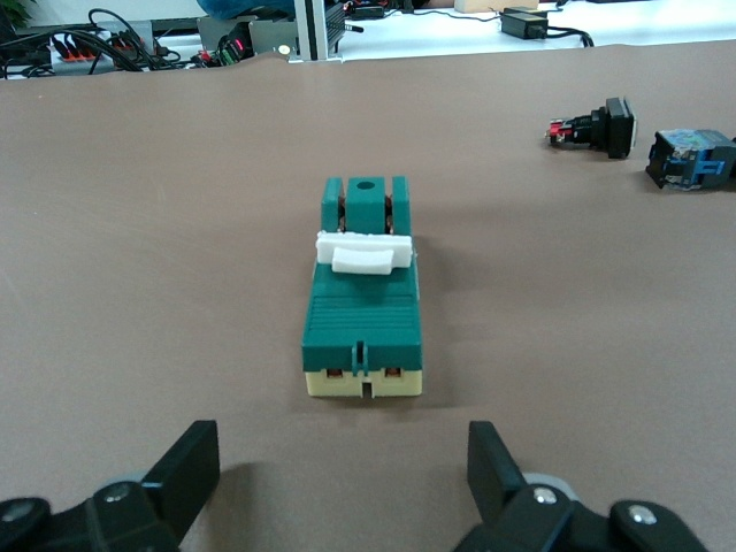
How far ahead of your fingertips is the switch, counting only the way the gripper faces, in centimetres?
0.9 cm.
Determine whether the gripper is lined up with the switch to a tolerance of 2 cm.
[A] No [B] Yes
[A] No
